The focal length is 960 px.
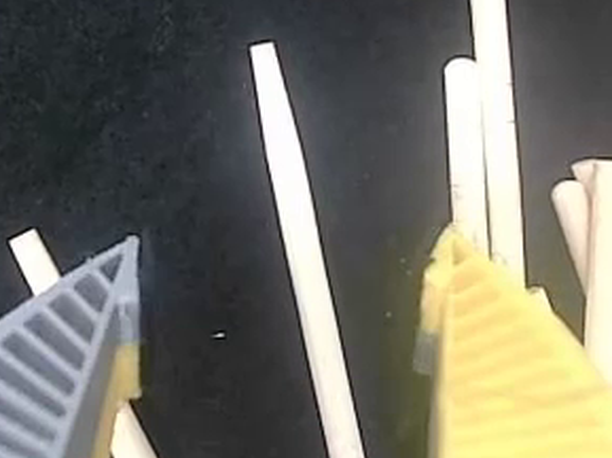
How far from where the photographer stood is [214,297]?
15.8 cm

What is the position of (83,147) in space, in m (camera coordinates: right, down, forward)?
(-0.036, -0.013, 0.152)

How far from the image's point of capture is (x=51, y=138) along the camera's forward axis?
15.1cm

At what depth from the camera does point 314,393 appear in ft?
0.532

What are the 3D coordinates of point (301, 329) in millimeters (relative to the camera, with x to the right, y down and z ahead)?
(-1, 16, 161)

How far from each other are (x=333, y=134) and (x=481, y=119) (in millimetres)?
25

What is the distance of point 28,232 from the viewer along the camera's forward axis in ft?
0.497

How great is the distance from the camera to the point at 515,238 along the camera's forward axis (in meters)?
0.164

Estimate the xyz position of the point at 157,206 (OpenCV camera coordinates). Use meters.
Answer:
(-0.024, -0.004, 0.155)

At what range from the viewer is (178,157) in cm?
15.5

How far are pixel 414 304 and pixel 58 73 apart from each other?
70 mm

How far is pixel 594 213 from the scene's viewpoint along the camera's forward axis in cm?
16.6

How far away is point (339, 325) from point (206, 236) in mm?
27

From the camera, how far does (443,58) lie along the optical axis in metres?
0.161

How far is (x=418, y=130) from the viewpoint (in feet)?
0.531

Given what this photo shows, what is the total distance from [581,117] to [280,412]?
71 millimetres

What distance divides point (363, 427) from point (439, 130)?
51mm

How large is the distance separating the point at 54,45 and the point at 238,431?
2.72 inches
